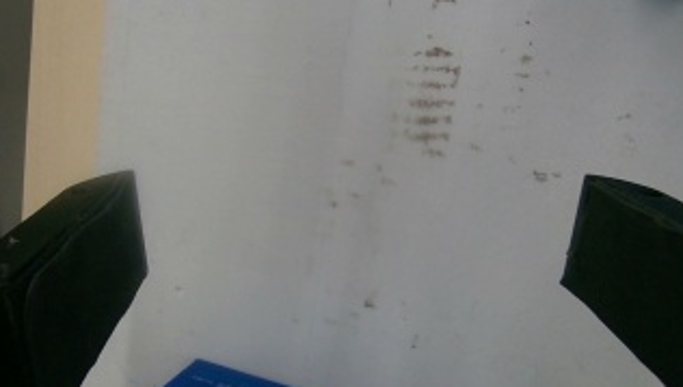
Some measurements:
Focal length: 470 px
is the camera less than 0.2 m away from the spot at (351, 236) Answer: No
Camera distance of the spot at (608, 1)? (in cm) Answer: 28.8 cm
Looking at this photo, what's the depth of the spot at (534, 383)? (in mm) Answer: 326 mm
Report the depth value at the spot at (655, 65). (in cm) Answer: 28.8 cm
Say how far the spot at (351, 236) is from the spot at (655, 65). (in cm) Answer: 21.5 cm
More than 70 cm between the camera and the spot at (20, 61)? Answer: Yes
